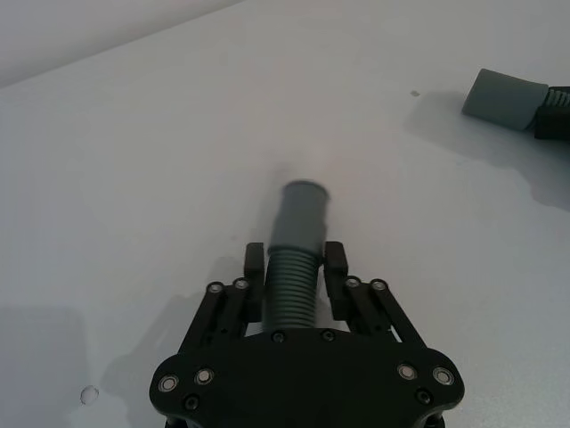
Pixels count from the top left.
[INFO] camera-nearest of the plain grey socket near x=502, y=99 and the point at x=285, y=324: point at x=285, y=324
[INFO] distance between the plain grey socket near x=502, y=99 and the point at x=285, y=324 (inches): 7.1
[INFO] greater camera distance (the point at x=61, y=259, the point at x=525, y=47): point at x=525, y=47
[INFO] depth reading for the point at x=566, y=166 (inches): 8.2
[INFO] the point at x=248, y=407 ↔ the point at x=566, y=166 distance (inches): 9.1
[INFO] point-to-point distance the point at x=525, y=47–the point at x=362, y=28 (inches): 5.2
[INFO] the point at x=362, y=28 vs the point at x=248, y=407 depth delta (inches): 7.0
